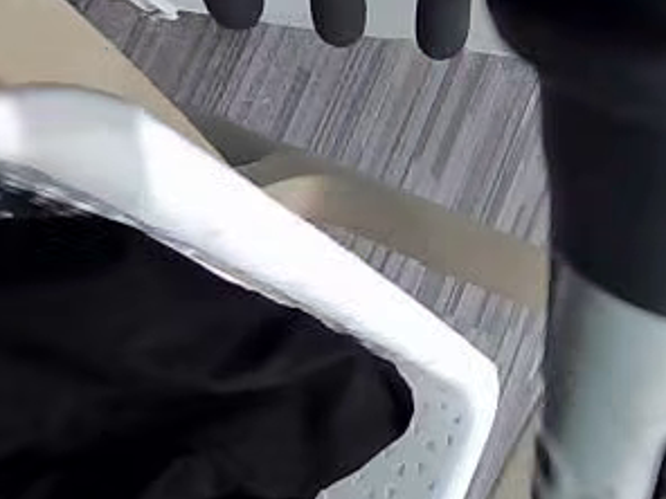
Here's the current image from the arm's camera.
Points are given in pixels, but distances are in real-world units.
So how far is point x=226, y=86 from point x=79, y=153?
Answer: 26.1 inches.
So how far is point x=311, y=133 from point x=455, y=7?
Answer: 28.7 inches.
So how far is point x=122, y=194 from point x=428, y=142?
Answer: 35.5 inches.
